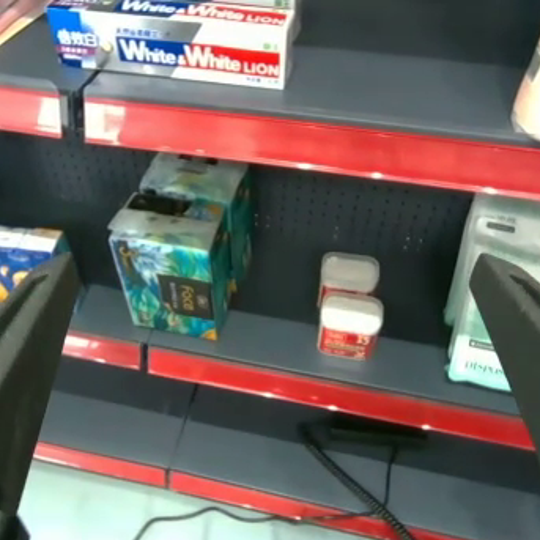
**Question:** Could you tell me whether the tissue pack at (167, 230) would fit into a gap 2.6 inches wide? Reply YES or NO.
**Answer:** NO

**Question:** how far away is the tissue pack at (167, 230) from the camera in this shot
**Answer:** 24.5 inches

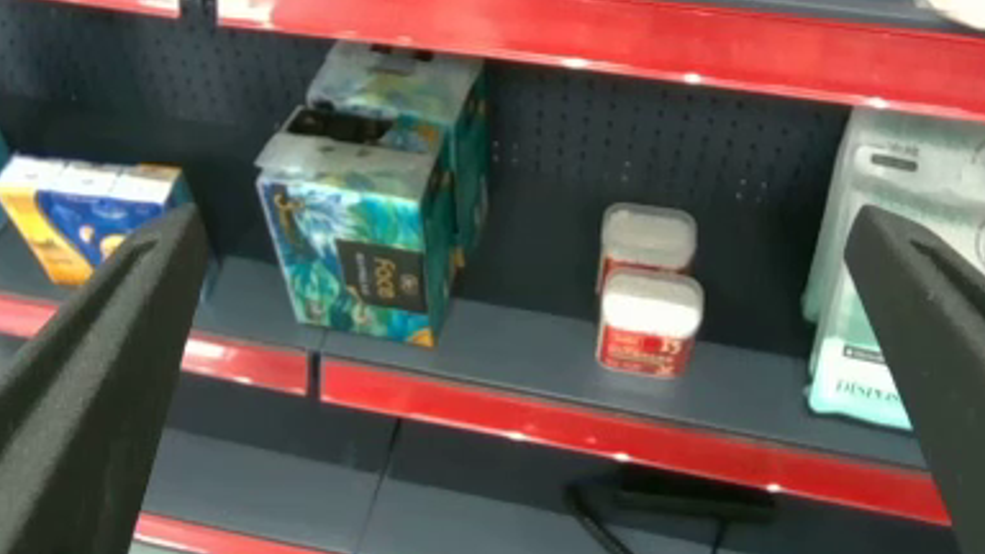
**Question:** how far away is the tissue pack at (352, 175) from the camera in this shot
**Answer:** 24.4 inches

